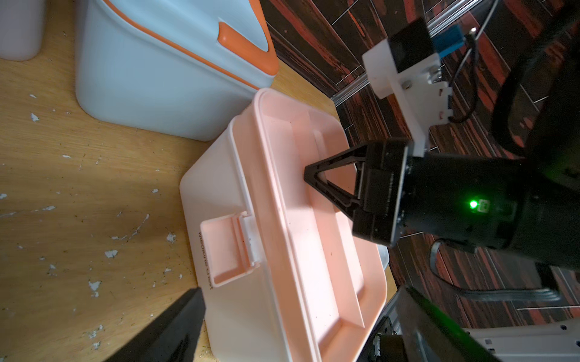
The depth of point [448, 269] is 0.620 m.
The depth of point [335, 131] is 0.262 m.
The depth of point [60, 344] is 0.149 m.
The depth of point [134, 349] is 0.062 m.
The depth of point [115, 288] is 0.180 m.
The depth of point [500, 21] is 0.576 m.
